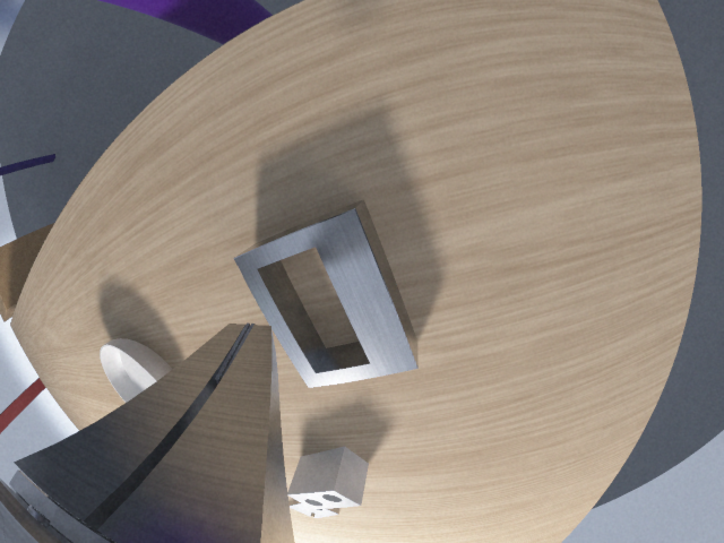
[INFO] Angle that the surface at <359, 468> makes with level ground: 90 degrees
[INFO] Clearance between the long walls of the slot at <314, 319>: 0.04 meters
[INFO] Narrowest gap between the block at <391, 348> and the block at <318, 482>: 0.11 meters
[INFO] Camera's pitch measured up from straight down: 25 degrees
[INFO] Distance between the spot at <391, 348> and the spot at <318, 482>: 0.17 meters
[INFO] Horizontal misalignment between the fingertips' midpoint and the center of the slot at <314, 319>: 0.02 meters
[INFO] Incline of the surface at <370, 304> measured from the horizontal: 0 degrees
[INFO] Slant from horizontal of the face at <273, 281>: 90 degrees
